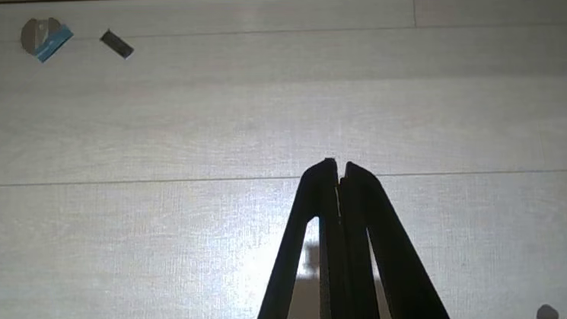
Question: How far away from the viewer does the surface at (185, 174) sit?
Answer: From the viewpoint of this photo, the surface at (185, 174) is 638 mm away.

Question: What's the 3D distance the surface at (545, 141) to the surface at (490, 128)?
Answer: The surface at (545, 141) and the surface at (490, 128) sit about 71 mm from each other.

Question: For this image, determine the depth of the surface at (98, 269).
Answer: Relative to the camera, the surface at (98, 269) sits at a depth of 617 mm.

